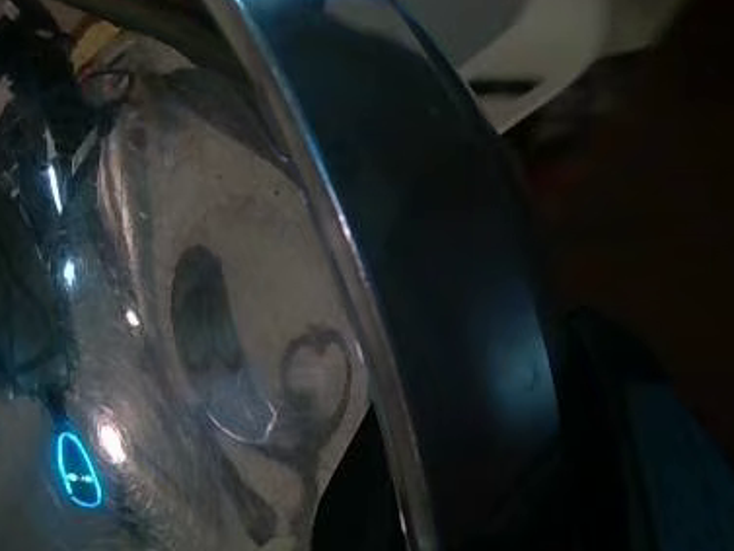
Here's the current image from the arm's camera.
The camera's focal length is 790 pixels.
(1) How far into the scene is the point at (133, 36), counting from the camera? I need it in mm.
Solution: 133mm
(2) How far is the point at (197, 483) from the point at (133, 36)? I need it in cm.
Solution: 8.3cm
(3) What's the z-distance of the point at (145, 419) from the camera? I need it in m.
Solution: 0.163m
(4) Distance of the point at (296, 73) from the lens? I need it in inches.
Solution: 2.5in
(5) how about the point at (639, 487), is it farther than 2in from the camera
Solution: yep
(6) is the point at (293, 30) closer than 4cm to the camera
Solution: nope
